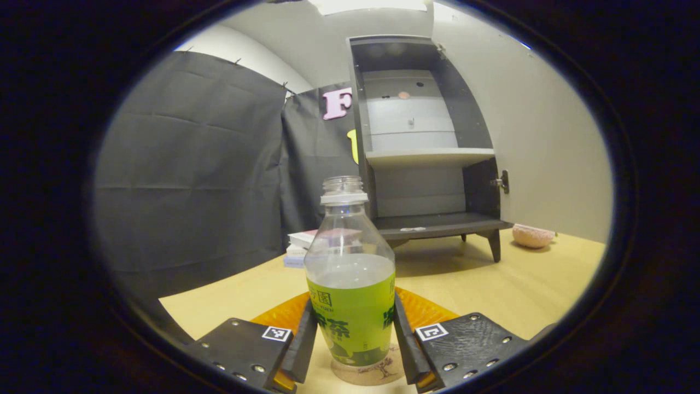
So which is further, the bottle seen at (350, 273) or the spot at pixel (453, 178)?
the spot at pixel (453, 178)
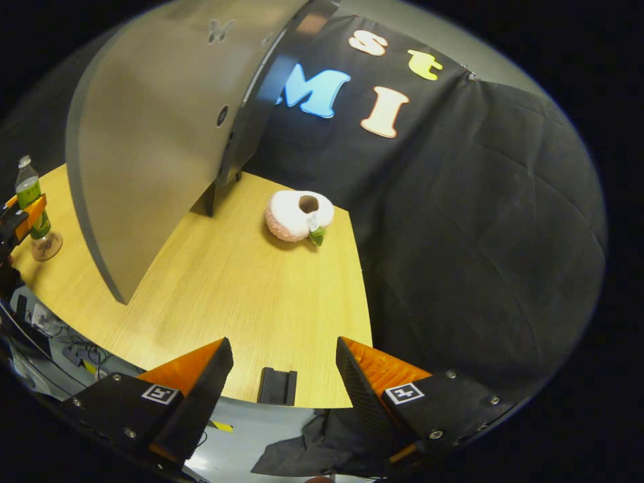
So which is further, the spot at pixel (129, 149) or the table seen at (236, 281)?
the table seen at (236, 281)
